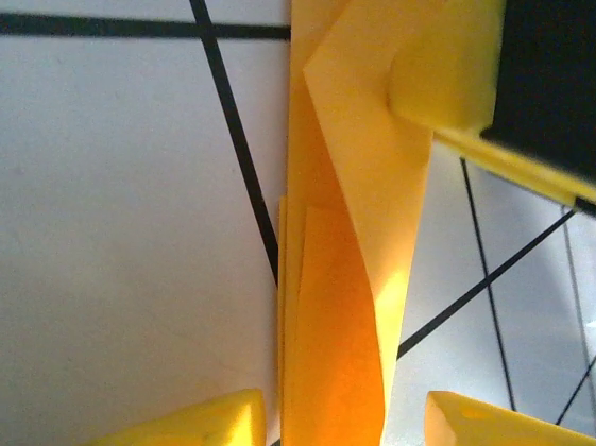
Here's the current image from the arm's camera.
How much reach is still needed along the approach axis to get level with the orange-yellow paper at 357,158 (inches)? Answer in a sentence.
Moving straight along its axis, the tool tip reaches the level of the orange-yellow paper at 357,158 after 1.6in.
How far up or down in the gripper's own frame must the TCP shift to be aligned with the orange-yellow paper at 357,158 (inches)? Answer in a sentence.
The up/down move of the end effector in its own frame that lines it up with the orange-yellow paper at 357,158 is 1.8in up.
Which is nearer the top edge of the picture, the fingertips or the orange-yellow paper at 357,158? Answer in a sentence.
The orange-yellow paper at 357,158 is nearer the top of the picture than the fingertips.
